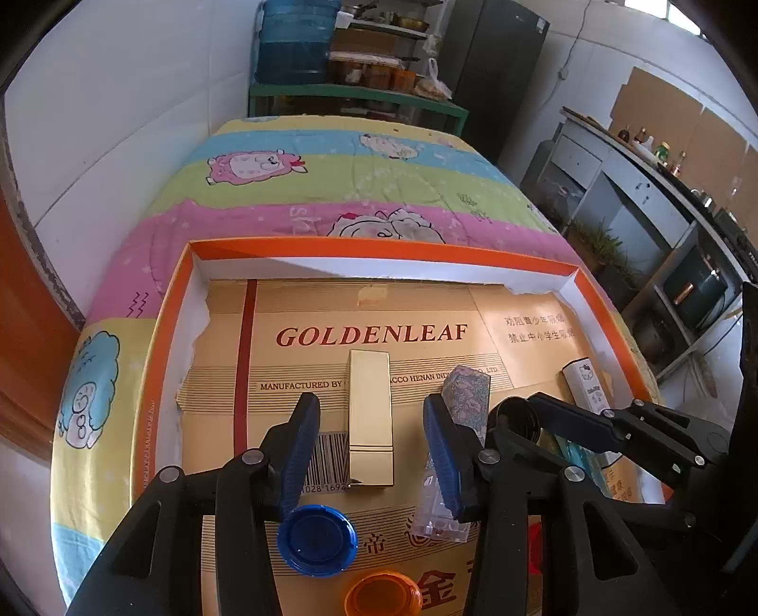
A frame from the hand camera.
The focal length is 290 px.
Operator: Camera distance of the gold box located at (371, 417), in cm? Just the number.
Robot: 11.3
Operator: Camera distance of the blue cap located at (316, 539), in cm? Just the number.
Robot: 8.9
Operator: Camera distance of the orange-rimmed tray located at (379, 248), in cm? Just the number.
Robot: 17.0
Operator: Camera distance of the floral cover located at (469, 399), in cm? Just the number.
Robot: 12.4
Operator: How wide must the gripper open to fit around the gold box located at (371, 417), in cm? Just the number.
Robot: 1.8
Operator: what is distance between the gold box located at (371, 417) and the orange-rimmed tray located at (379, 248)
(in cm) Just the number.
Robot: 10.0
